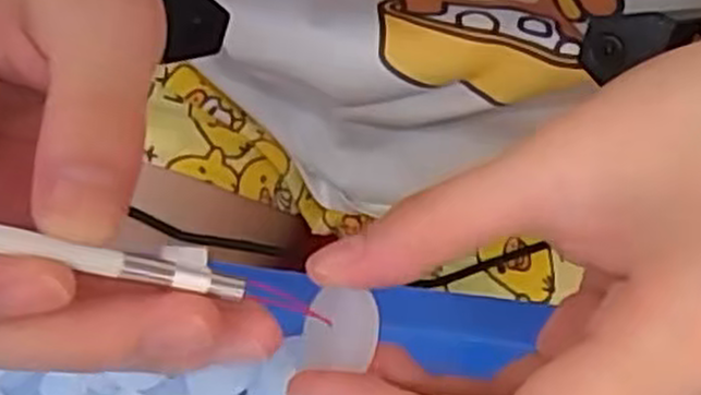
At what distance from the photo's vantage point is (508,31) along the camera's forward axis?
42.1 centimetres

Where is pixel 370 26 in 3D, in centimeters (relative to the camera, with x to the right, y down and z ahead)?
(1.1, -8.8, 43.2)

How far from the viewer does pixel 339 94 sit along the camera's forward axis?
1.520 ft

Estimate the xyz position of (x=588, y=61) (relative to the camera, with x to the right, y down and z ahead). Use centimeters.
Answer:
(8.0, -4.6, 27.6)

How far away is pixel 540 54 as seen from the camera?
0.422 m

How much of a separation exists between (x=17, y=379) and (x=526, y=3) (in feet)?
0.854

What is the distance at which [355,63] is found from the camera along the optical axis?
0.448m

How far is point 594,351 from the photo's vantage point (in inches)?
5.78

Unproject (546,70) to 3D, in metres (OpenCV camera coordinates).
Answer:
(0.102, -0.066, 0.428)

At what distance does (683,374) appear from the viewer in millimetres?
144

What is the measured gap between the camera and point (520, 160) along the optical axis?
178mm

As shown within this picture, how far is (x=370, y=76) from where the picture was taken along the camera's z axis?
454mm

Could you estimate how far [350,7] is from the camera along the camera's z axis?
420 mm
